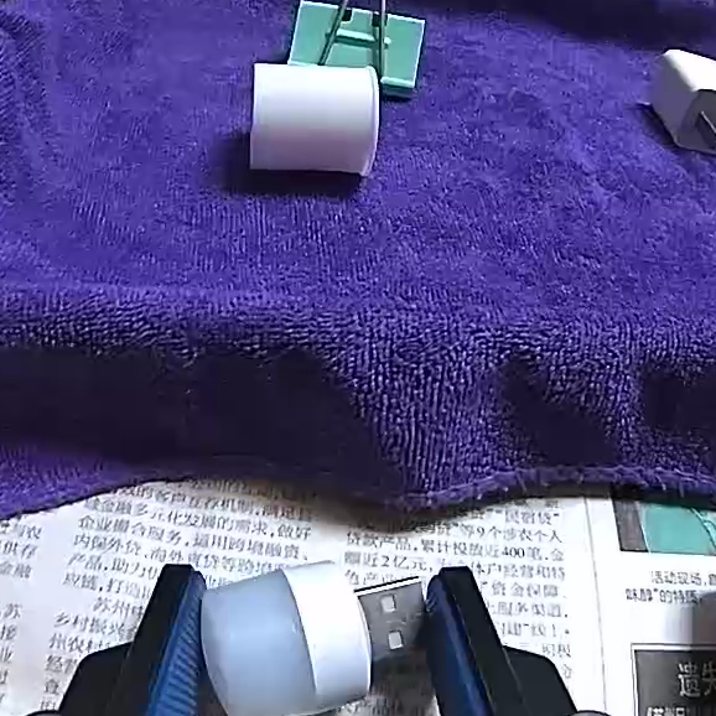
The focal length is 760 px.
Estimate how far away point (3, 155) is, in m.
0.161
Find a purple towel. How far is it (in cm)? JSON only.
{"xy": [82, 302], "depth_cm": 11.7}
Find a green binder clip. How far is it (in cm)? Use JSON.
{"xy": [330, 34], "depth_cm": 22.0}
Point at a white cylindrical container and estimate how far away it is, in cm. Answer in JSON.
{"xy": [316, 118], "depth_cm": 17.6}
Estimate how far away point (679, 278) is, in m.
0.190
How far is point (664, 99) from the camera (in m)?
0.236
